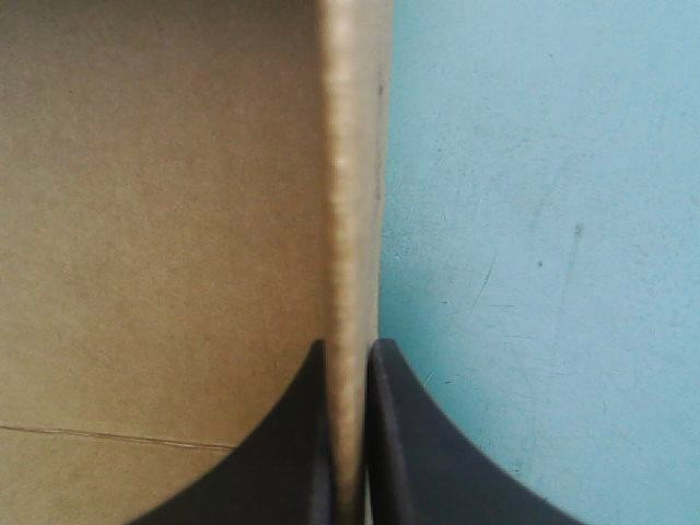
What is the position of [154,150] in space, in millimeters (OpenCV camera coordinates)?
(-59, -26, 165)

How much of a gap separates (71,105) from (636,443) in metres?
0.372

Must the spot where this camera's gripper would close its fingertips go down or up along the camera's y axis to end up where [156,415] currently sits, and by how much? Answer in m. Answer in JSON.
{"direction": "down", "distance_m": 0.032}

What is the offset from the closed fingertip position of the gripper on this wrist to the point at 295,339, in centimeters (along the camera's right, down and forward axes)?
(-1.9, 0.2, 5.7)

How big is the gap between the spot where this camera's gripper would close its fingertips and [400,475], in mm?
52

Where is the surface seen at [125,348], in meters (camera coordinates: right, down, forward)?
(-0.077, 0.038, 0.188)

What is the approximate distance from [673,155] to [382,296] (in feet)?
0.776

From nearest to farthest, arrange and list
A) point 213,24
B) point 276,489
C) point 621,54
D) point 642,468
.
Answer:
point 276,489
point 213,24
point 642,468
point 621,54

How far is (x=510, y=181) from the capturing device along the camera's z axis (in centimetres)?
41.1

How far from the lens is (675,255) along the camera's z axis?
15.00 inches

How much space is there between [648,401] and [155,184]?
0.343 m

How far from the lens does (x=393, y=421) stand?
8.5 cm

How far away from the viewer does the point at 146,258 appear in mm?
176

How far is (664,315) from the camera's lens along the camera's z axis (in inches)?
14.63

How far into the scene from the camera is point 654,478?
0.346 metres

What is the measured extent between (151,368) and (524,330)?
0.273 meters

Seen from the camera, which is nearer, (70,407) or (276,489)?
(276,489)

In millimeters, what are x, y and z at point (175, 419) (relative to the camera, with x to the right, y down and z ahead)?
(-62, 65, 195)

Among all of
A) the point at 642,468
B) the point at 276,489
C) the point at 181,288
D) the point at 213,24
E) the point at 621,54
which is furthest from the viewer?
the point at 621,54

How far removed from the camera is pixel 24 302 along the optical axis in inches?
7.42

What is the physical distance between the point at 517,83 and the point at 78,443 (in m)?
0.383

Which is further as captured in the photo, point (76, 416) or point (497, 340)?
point (497, 340)

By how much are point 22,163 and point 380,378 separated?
0.140 metres

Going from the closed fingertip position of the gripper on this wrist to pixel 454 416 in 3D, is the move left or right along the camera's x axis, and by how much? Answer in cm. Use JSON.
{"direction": "right", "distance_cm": 7.2}

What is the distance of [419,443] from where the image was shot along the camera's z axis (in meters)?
0.079

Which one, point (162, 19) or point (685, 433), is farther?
point (685, 433)

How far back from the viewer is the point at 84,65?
0.160m
